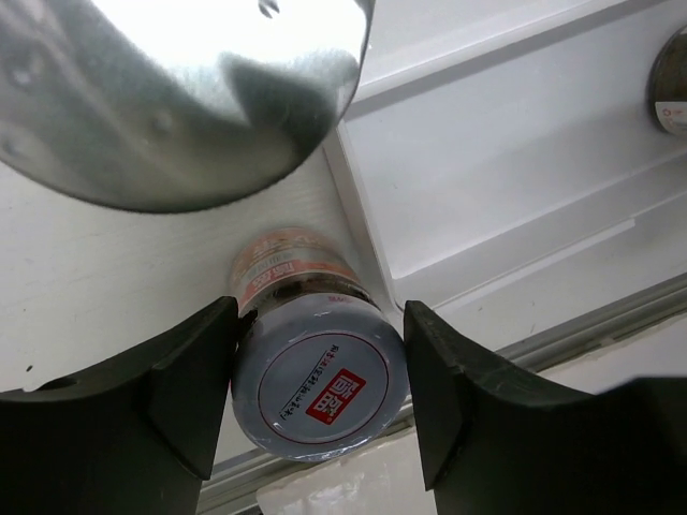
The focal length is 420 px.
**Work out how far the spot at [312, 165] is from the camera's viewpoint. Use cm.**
20.5 centimetres

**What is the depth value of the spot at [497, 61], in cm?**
20.4 centimetres

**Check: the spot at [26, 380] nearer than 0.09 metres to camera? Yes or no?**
No

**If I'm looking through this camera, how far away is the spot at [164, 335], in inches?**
4.2 inches

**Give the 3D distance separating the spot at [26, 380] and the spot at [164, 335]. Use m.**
0.156 metres

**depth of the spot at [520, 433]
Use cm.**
5.5 centimetres

